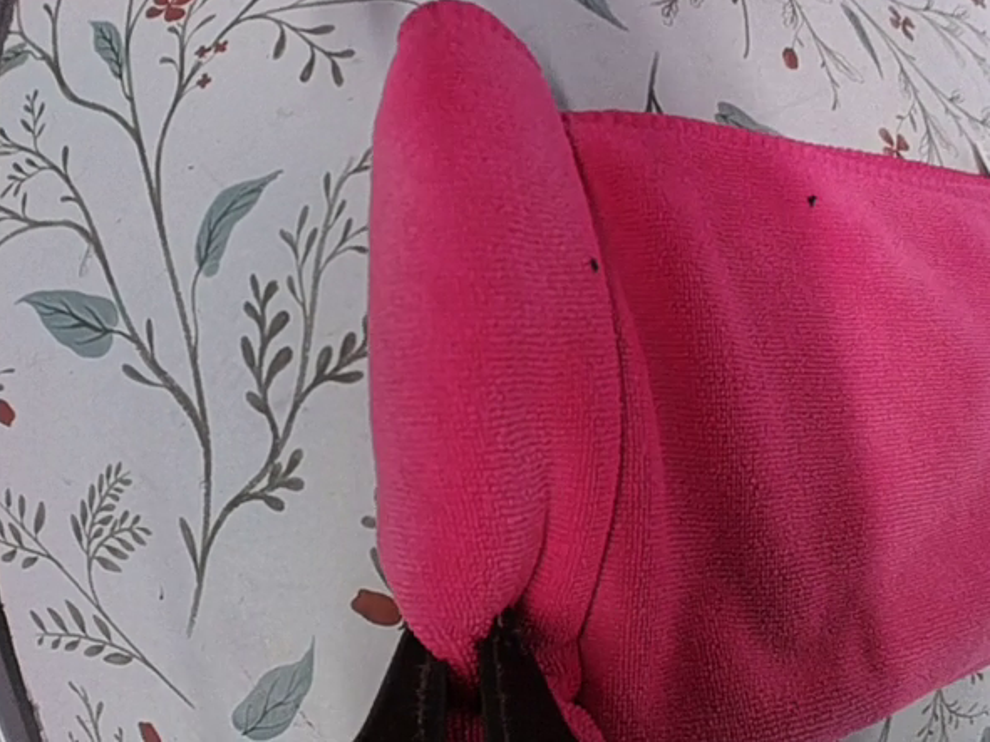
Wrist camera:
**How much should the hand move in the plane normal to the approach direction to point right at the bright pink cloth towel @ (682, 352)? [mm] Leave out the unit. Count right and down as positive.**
(43, -39)

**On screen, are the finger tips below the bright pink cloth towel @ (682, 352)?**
yes

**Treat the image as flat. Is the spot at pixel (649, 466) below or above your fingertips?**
above

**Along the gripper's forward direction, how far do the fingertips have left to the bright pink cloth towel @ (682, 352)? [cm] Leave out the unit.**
3.3

